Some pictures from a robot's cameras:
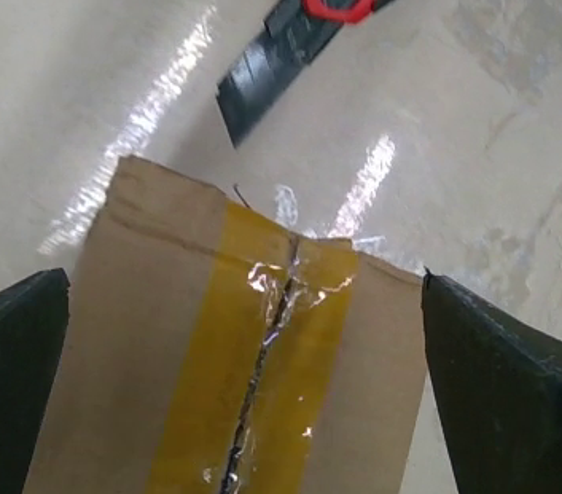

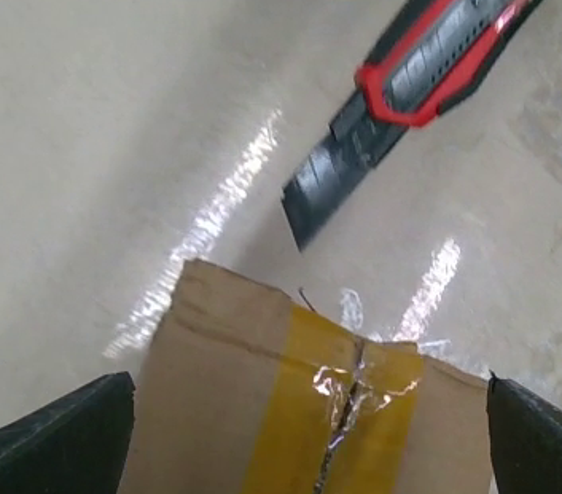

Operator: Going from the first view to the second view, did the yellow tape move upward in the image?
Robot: no
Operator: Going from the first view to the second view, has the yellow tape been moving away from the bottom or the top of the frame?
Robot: the top
